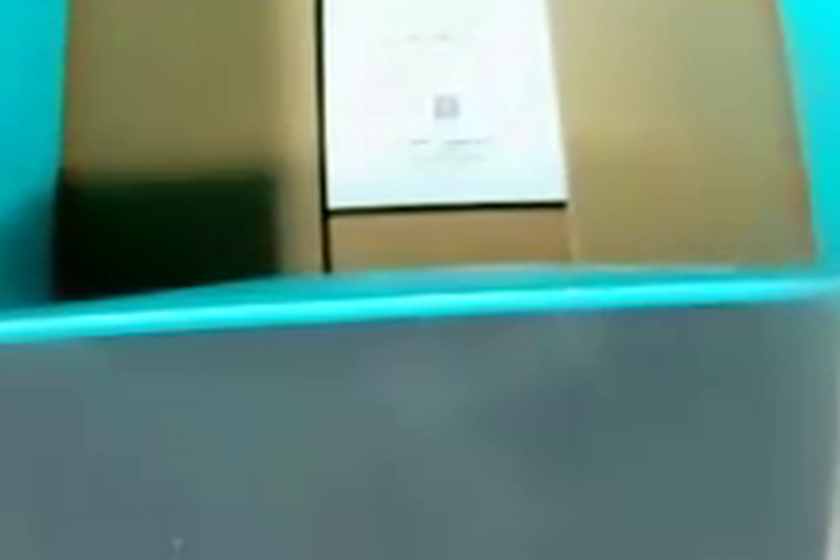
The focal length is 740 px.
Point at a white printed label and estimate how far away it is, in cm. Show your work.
Position in the image: (439, 61)
Edges: (323, 60), (551, 53)
Size in the image = √((551 − 323)² + (60 − 53)²) = 228 px
True size ≈ 11.2 cm
Depth = focal length × true size ÷ size in the image = 740 × 11.2 ÷ 228 = 36.4 cm
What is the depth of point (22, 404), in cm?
34.5
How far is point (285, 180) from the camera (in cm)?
34.3
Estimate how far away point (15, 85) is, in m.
0.286
